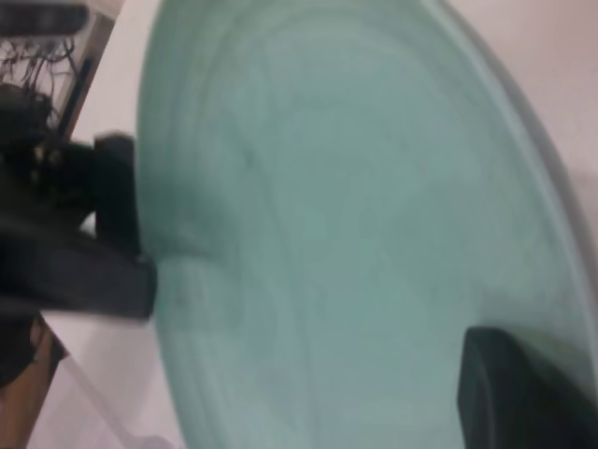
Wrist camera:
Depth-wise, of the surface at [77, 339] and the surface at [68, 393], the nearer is the surface at [77, 339].
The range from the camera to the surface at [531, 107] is 33.8 cm.
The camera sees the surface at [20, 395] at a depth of 262.7 cm.
